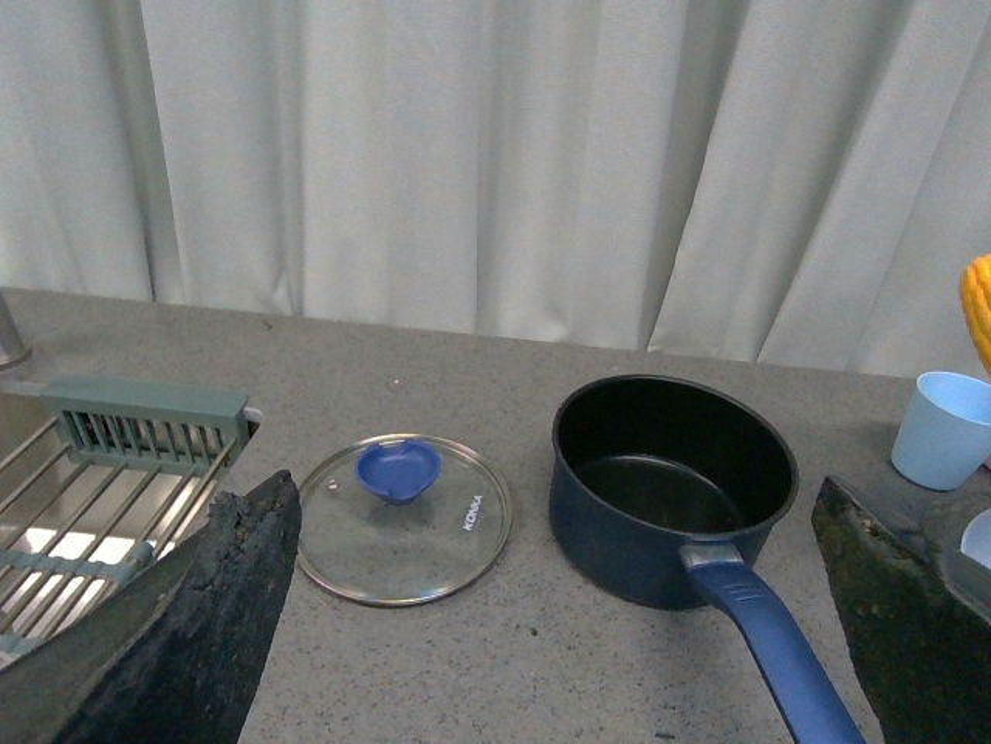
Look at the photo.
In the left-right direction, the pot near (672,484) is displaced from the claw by 14.1 cm right.
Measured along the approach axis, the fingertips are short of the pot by 32.9 cm.
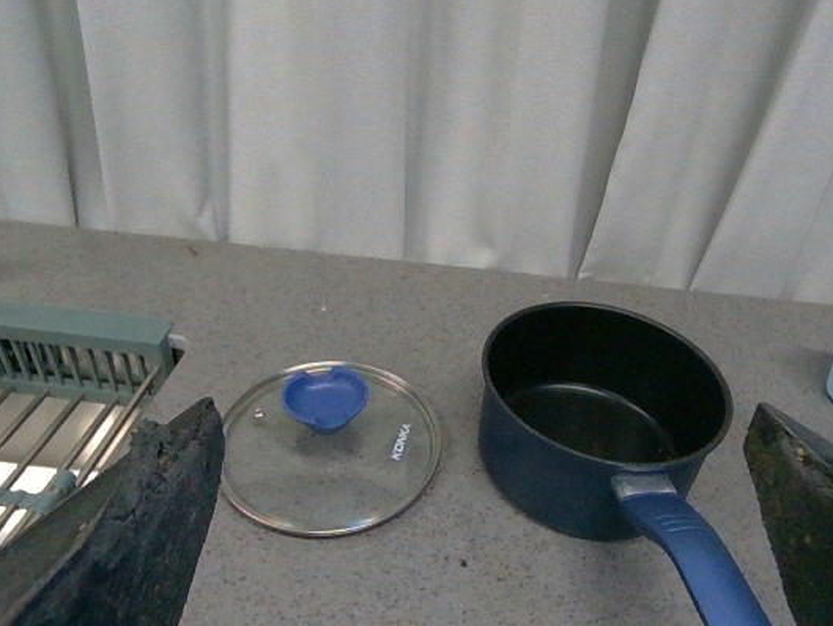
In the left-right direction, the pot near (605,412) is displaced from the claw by 14.4 cm right.
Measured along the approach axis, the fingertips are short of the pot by 33.0 cm.
